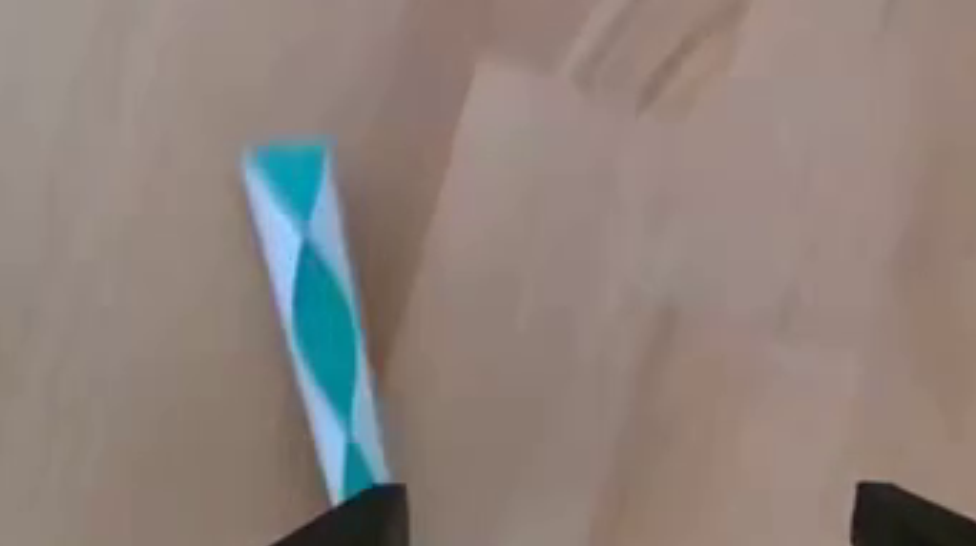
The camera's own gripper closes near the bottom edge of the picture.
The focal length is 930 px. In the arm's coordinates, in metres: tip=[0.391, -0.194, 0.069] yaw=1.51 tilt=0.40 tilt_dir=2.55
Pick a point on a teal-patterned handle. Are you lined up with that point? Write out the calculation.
Teal-patterned handle: pixel (293, 195)
Going straight down, the gripper lands at: (530, 470)
Error right in the image ~ -0.042 m
Error up in the image ~ 0.049 m
Image right, in the arm's axes = (cos(yaw), sin(yaw)) = (cos(1.51), sin(1.51)) = (0.061, 0.998)
Image up, in the arm's axes = (-sin(yaw), cos(yaw)) = (-0.998, 0.061)
Move = error right * image right + error up * image up = -0.042 * (0.061, 0.998) + 0.049 * (-0.998, 0.061) = (-0.051, -0.039) m
New position = tip + move = (0.391, -0.194) + (-0.051, -0.039) = (0.340, -0.233) m
Distance to move = sqrt((-0.051)**2 + (-0.039)**2) = 0.064 m
Lined up (within 0.02 m)? 0.064 >= 0.02, so no
